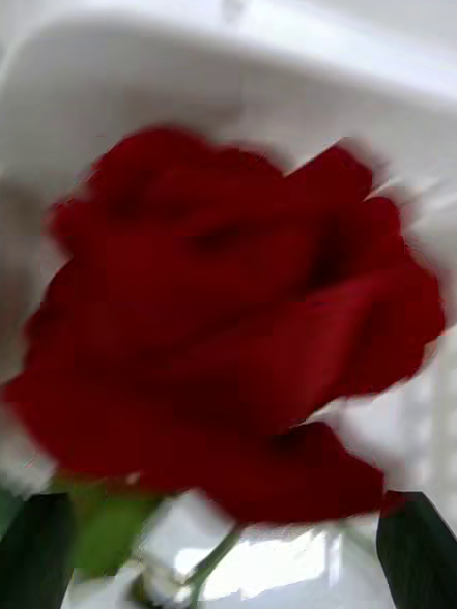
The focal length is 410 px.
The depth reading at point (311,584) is 221 mm.
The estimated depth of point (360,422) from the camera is 236 mm.
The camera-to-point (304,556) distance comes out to 220 mm.
